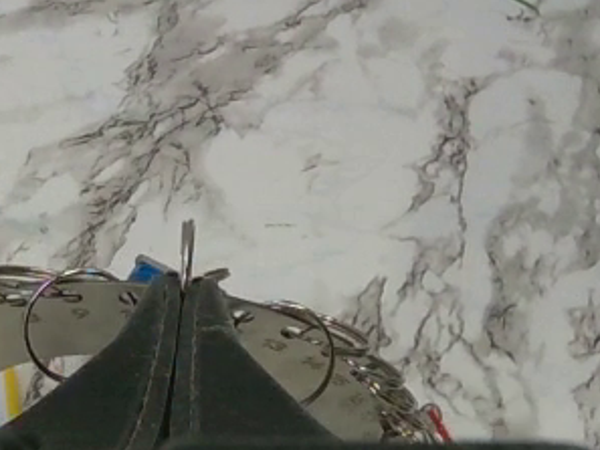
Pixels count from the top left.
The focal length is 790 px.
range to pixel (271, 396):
9.1 cm
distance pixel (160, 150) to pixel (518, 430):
19.0 cm
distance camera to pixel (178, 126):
37.2 cm
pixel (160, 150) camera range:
36.0 cm
